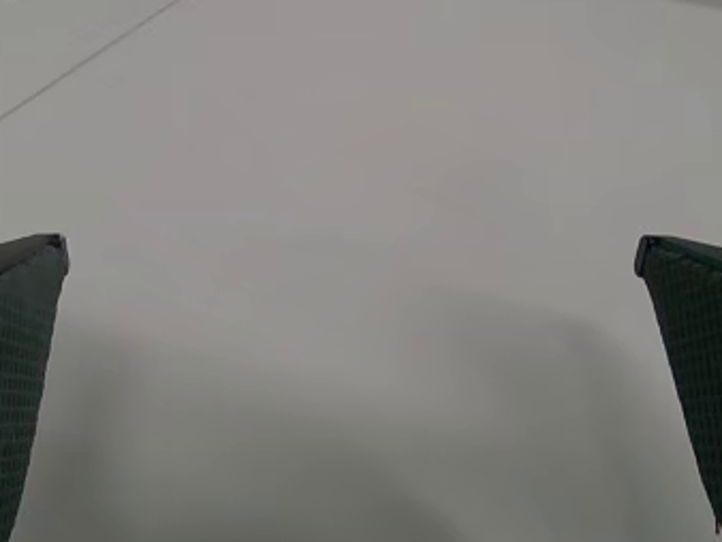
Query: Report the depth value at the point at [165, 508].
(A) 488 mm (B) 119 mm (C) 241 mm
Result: B
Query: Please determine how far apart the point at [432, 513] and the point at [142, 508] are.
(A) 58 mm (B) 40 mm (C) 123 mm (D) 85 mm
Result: B
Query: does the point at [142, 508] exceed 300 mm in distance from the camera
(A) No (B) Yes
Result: A
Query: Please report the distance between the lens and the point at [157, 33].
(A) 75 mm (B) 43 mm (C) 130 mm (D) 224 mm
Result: D
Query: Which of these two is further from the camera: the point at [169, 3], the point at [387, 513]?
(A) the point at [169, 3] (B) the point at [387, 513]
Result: A
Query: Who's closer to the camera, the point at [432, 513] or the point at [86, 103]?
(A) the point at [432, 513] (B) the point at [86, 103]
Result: A
